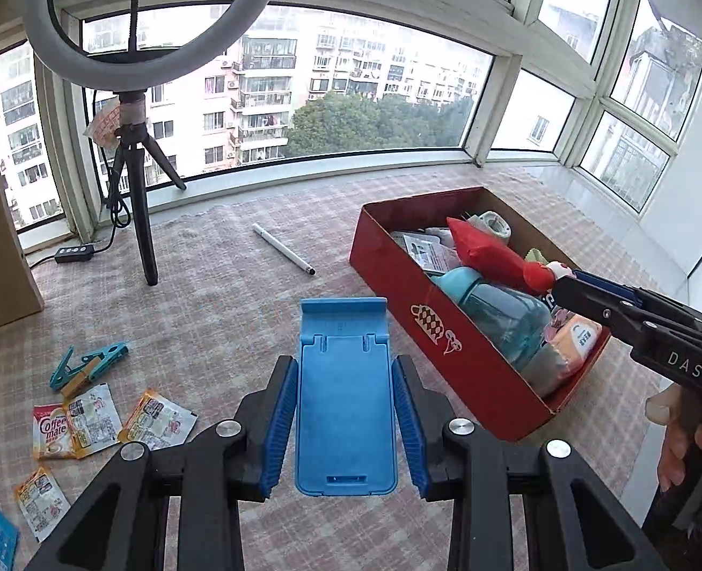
the point at (220, 264) z-depth: 39 centimeters
larger camera distance the point at (287, 69) or the point at (111, 389): The point at (287, 69)
the point at (418, 440) z-depth: 7 centimeters
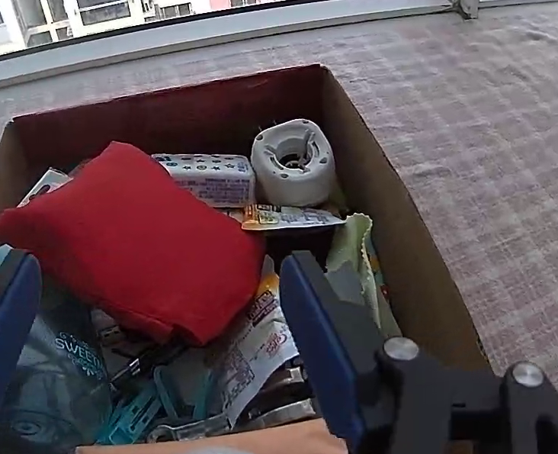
the point at (312, 134) z-depth: 32 centimeters
larger camera distance the point at (453, 217) or the point at (446, 108): The point at (446, 108)
the point at (517, 288) z-depth: 32 centimeters
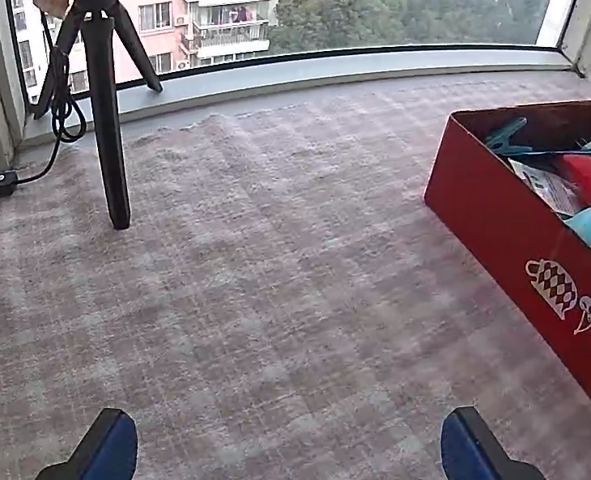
the point at (298, 208) z-depth: 40 centimeters
larger camera distance the point at (316, 264) or the point at (520, 456): The point at (316, 264)
the point at (67, 24) z-depth: 32 centimeters
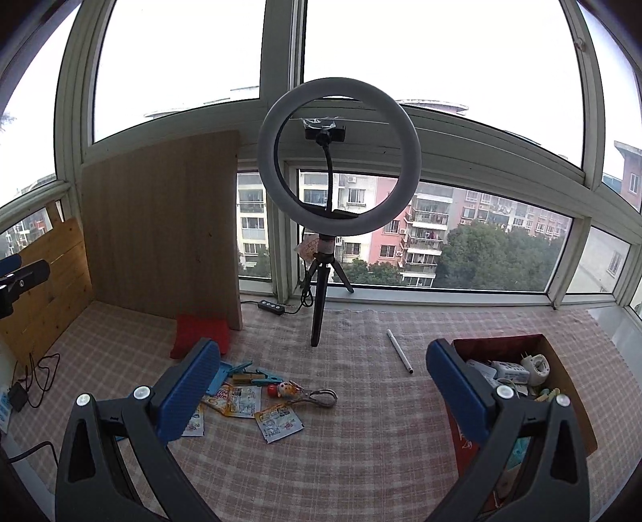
the point at (364, 193) z-depth: 52 centimeters
larger camera distance the point at (222, 140) or the point at (168, 331): The point at (168, 331)
the point at (462, 443) z-depth: 25 centimeters
